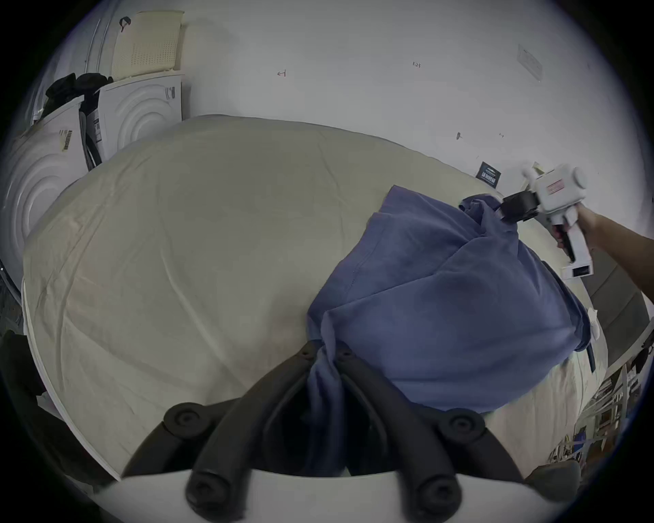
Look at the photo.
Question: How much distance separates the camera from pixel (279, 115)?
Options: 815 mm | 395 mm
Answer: 815 mm

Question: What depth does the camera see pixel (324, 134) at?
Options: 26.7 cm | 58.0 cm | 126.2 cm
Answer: 58.0 cm

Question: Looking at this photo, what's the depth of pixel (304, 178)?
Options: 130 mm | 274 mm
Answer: 274 mm

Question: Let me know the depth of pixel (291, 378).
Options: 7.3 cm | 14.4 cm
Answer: 7.3 cm

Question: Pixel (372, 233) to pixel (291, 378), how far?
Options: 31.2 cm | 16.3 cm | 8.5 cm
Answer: 16.3 cm

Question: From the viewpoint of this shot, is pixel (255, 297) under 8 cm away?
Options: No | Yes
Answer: No

